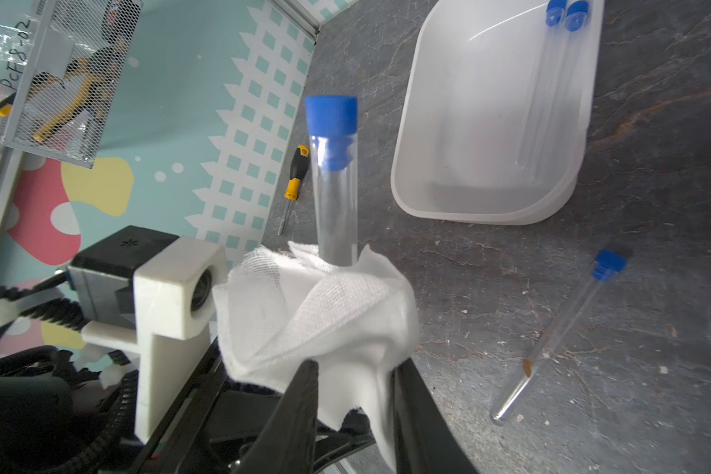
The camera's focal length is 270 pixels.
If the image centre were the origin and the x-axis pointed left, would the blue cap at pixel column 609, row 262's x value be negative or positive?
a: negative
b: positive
a: negative

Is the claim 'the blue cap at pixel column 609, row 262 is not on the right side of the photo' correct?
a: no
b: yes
a: no

